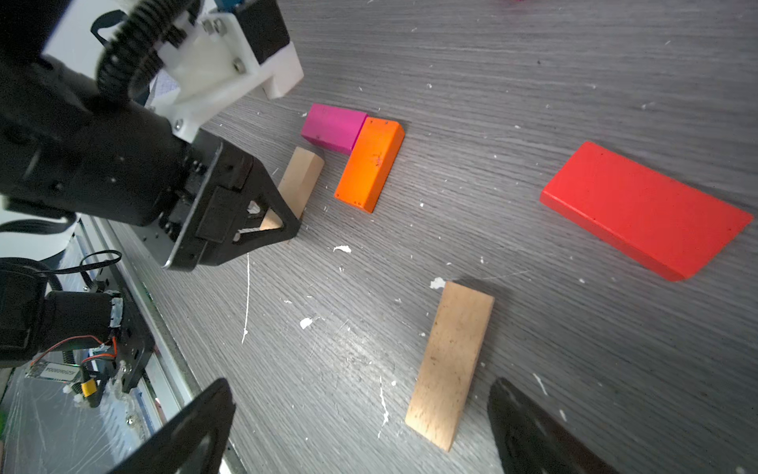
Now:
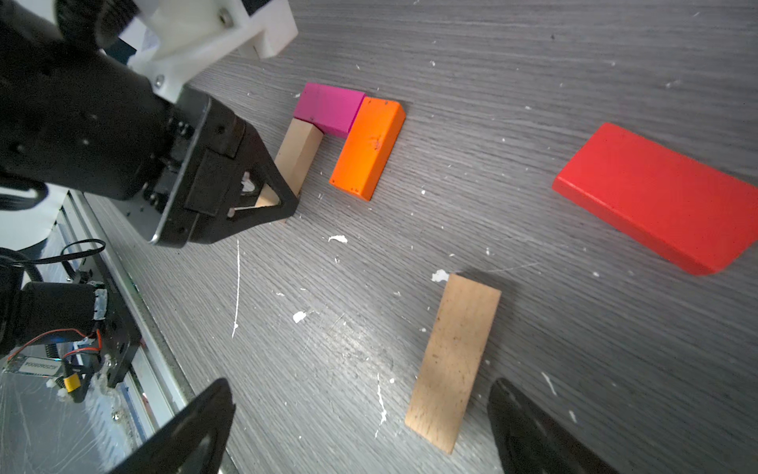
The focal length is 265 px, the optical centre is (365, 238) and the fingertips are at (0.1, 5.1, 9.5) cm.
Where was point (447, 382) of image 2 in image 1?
[445, 383]
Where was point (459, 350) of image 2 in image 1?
[455, 352]
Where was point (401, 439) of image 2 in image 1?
[402, 439]
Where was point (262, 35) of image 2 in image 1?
[271, 79]
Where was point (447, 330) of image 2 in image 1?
[444, 334]
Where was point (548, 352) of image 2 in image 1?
[539, 355]
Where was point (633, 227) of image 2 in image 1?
[613, 237]
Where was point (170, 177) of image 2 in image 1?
[183, 209]
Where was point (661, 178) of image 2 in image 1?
[636, 192]
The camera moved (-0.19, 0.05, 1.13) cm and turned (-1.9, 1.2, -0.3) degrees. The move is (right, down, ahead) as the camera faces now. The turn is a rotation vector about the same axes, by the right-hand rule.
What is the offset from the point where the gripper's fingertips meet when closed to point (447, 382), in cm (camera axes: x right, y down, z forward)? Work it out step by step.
Match in image 1: (445, 383)
Lens distortion: small
Without the rotation = (445, 383) rotated by (1.9, -1.2, 0.3) degrees = (437, 371)
Shift in y = 371 - 382 = -11 px
Pixels from centre = 371 - 238 = 133 px
Depth = (focal length * move down - pixels from centre * move ahead) / shift = (265 * 0.05 - 133 * 1.13) / (-11) = (13.25 - 150.29) / (-11) = -137.04 / (-11) = 12.5 cm
Right of the camera: about 3.9 cm
Down from the camera: about 6.3 cm
From the fingertips = (right, down, depth) - fingertips = (3.9, 6.3, 12.5) - (0.1, 5.1, 9.5) = (3.8, 1.2, 3.0) cm
Between the fingers? no
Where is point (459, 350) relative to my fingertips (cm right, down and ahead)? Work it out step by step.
Match in image 1: (455, 352)
Lens distortion: small
Without the rotation = (455, 352) rotated by (1.9, -1.2, 0.3) degrees = (447, 341)
Shift in x = 447 - 459 = -12 px
Pixels from centre = 447 - 365 = 82 px
Depth = (focal length * move right - pixels from centre * move ahead) / shift = (265 * (-0.19) - 82 * 1.13) / (-12) = (-50.35 - 92.66) / (-12) = -143.01 / (-12) = 11.9 cm
Right of the camera: about 4.2 cm
Down from the camera: about 4.7 cm
From the fingertips = (right, down, depth) - fingertips = (4.2, 4.7, 11.9) - (0.1, 5.1, 9.5) = (4.1, -0.4, 2.4) cm
Between the fingers? no
